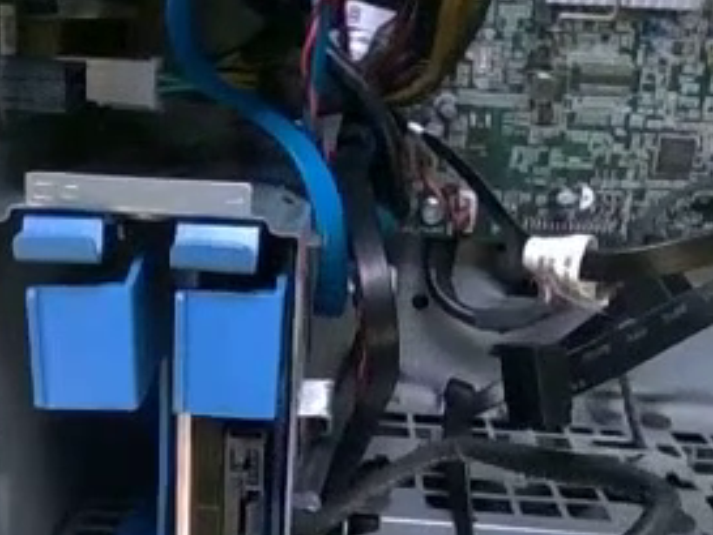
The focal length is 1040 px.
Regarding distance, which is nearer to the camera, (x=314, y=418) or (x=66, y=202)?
(x=66, y=202)

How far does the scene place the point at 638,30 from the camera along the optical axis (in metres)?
0.324

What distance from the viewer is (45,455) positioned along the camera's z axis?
27.1 cm

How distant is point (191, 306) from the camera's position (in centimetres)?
20.1

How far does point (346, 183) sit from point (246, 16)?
0.053 m

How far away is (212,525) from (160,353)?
3.9cm

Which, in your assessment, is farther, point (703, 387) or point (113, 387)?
point (703, 387)

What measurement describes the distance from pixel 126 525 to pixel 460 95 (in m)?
0.165

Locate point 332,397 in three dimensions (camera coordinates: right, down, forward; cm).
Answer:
(-0.6, 3.4, 26.6)

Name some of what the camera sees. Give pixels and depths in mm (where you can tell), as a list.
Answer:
- disk (233, 533): 219 mm
- blue cable (314, 168)

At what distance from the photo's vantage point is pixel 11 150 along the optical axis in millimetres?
218

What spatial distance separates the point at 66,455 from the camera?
29.0 cm

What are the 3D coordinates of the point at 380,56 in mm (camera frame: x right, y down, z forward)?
(5, -52, 267)

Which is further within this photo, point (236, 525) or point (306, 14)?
point (306, 14)

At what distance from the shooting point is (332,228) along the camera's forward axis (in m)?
0.242

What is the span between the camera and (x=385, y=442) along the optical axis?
1.072ft

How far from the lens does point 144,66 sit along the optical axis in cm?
24.4
